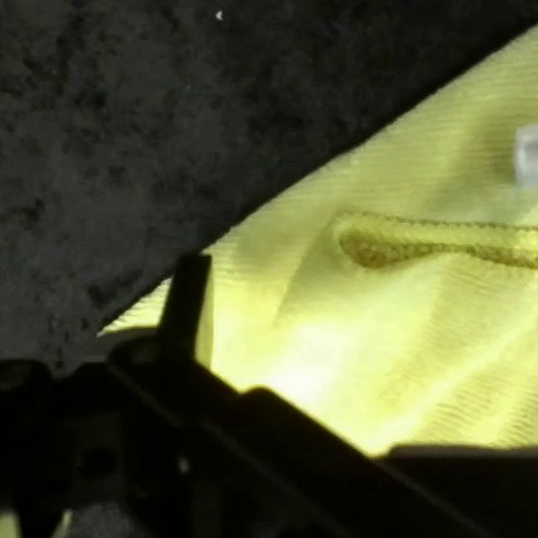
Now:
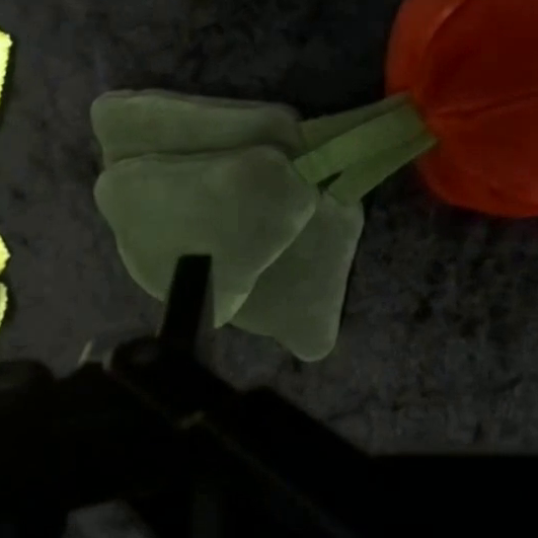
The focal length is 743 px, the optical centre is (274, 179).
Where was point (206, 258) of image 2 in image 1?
on the gripper
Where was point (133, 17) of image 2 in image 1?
out of view
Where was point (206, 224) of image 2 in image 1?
out of view
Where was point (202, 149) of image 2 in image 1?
out of view
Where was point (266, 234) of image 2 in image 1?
out of view
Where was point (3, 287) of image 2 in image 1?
out of view
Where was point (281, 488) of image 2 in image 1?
on the gripper
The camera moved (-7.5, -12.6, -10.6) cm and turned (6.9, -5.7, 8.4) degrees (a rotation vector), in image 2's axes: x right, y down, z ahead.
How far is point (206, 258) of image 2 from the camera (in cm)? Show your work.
In image 1: it moves with the camera, so can't triangulate
Depth ≈ 15.1 cm
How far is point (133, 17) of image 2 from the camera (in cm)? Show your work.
In image 1: out of view, so can't triangulate
Depth ≈ 26.1 cm
